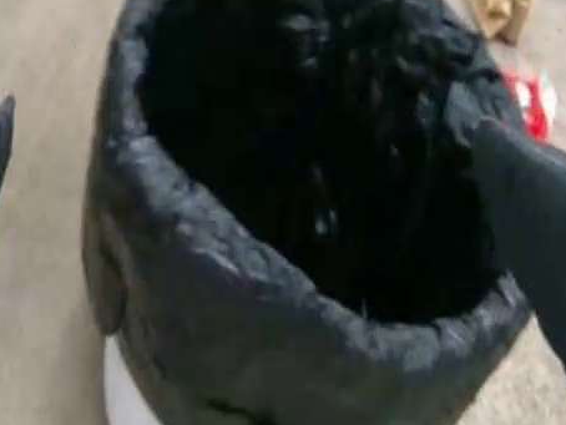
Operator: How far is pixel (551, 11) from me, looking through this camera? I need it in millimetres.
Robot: It's about 1150 millimetres away.
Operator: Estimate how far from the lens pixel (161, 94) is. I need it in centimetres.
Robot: 41 centimetres.
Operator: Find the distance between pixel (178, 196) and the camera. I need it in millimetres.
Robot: That's 277 millimetres.
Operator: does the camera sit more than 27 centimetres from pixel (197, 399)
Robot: yep
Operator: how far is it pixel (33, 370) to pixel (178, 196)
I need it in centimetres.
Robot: Straight line: 29 centimetres.
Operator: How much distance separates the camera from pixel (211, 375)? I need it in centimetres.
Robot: I'd say 32 centimetres.
